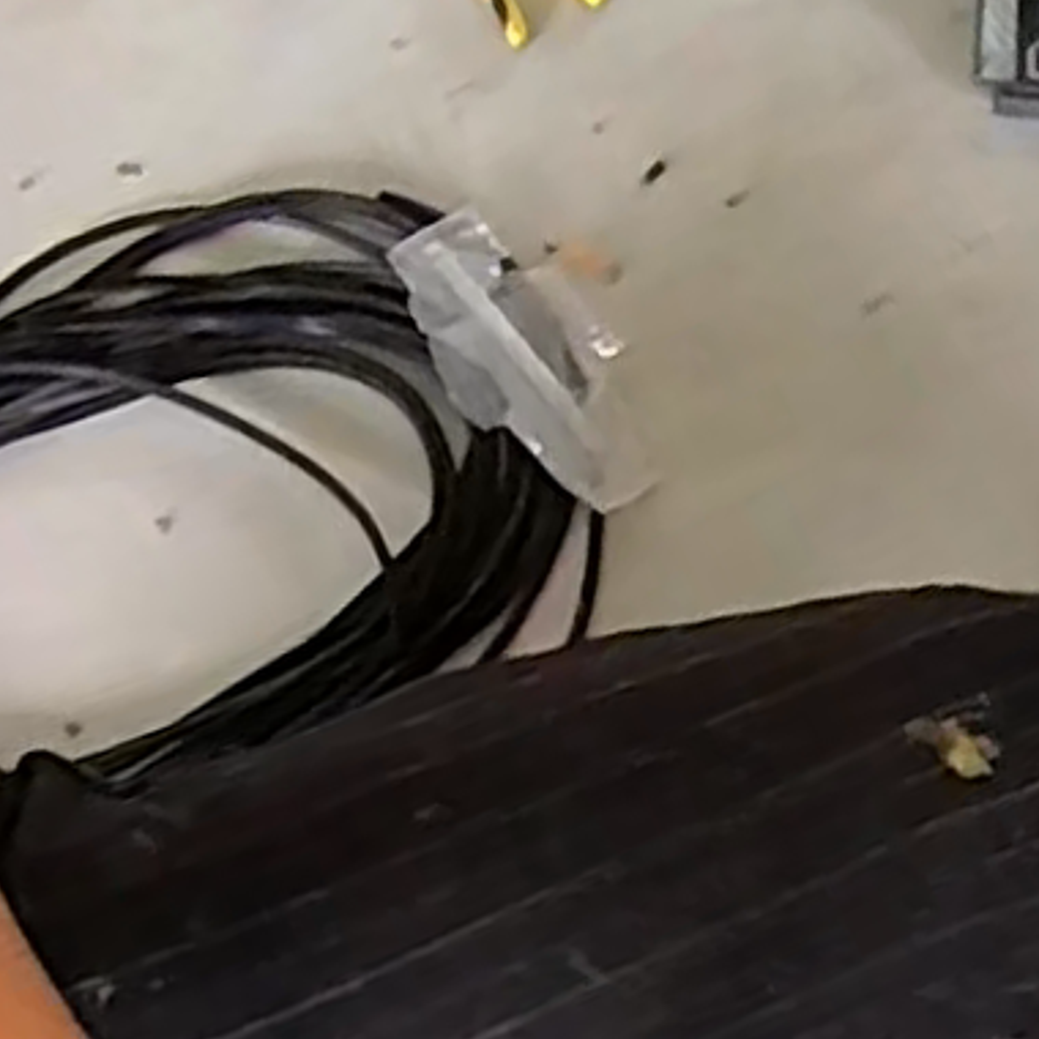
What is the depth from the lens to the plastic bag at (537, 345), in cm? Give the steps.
Edges: (401, 242), (648, 489)
Real size across the line of sight ≈ 20.5 cm
Apparent size = √((648 - 401)² + (489 - 242)²) = 349 px
Focal length ≈ 1660 px
Depth = focal length · real size / apparent size = 1660 · 20.5 / 349 = 97.5 cm
